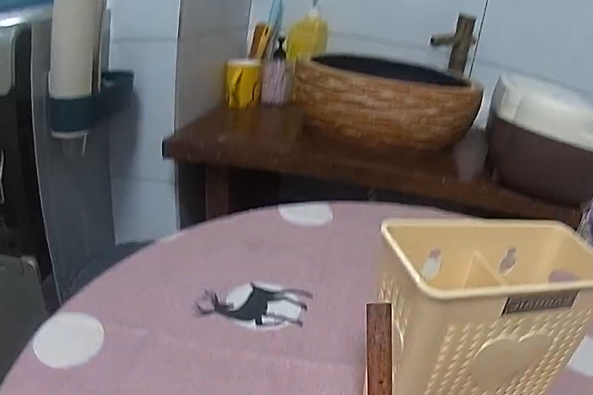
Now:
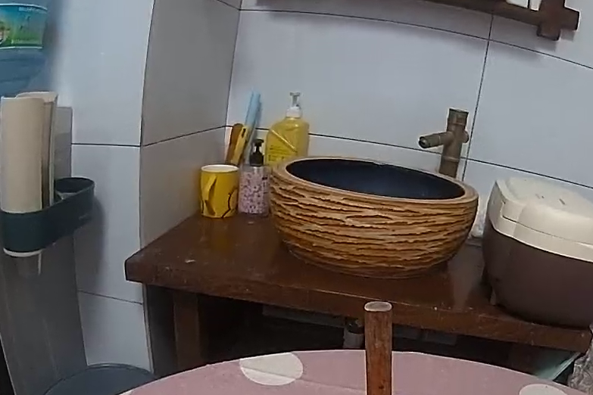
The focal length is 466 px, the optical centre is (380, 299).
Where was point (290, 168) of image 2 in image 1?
[313, 59]
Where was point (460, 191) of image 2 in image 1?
[468, 84]
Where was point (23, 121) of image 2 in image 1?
[75, 17]
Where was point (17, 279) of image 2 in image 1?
[60, 162]
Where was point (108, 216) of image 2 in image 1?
[144, 104]
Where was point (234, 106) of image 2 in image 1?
[257, 7]
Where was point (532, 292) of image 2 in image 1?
[529, 170]
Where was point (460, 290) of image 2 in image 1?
[465, 168]
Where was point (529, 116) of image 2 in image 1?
[533, 25]
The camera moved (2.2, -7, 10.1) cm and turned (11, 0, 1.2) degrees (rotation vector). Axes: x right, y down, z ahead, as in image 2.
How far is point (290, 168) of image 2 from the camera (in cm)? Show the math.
Same point in image 1: (313, 59)
Lens distortion: too large to triangulate
Depth by eye ≈ 85.4 cm
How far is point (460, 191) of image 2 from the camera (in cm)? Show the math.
Same point in image 1: (468, 84)
Lens distortion: too large to triangulate
Depth by eye ≈ 86.3 cm
